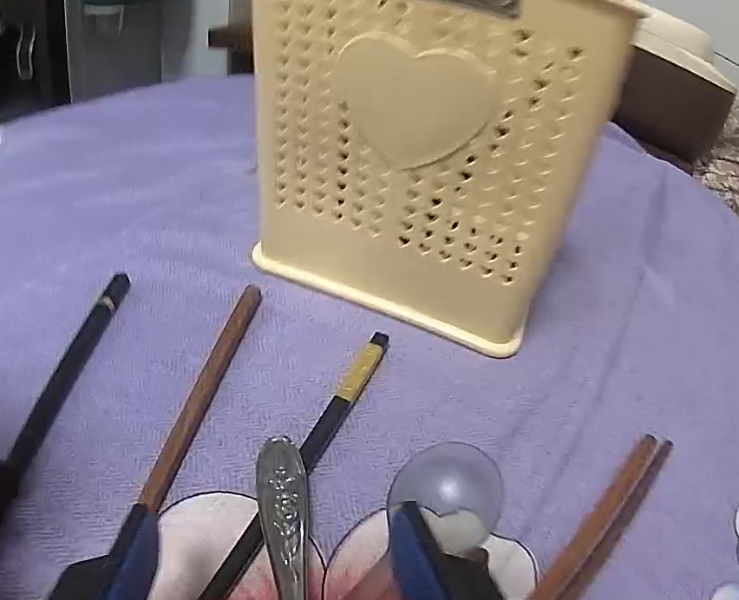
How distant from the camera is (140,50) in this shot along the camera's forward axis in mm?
881

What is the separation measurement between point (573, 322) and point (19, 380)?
0.26 meters

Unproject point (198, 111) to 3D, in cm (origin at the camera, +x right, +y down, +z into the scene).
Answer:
(-13.5, -16.1, 41.0)

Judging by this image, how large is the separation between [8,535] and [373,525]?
0.12m

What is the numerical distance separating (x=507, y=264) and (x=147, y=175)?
230mm

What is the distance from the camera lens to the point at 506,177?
185 millimetres

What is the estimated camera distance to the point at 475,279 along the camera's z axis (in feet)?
0.70

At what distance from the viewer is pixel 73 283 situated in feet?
0.73

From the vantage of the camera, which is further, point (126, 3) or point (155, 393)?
point (126, 3)

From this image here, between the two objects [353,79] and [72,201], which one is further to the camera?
[72,201]

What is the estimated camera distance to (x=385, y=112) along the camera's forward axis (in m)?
0.19

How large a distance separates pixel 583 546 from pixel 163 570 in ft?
0.45

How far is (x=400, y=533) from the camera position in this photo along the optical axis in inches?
4.16

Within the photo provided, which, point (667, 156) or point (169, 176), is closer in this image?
point (169, 176)

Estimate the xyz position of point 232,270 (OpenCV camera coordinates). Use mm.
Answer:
(-64, -14, 246)

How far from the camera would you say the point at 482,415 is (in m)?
0.20

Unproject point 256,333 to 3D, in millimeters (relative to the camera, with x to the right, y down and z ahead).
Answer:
(-46, 13, 216)

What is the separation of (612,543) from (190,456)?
150 millimetres

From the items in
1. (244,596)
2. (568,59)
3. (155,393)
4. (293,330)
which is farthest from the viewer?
(293,330)

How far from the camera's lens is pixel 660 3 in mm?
873

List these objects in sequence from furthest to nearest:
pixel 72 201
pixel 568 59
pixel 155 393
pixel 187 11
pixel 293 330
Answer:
pixel 187 11
pixel 72 201
pixel 293 330
pixel 155 393
pixel 568 59

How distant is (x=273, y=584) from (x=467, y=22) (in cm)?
18.4

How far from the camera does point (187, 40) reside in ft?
2.98
